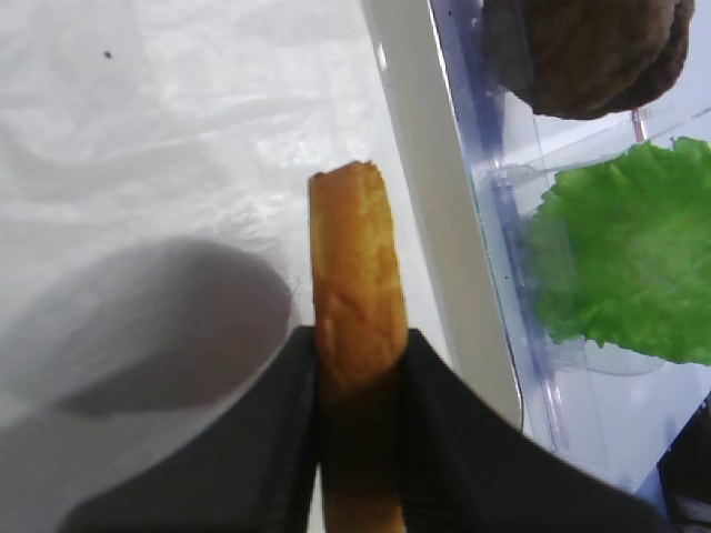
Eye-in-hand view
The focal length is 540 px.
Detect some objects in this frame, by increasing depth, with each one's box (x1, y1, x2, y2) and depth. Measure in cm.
- brown bread bun: [482, 0, 694, 119]; 23.8 cm
- green lettuce leaf: [524, 138, 711, 365]; 26.9 cm
- clear plastic container: [431, 0, 711, 464]; 29.4 cm

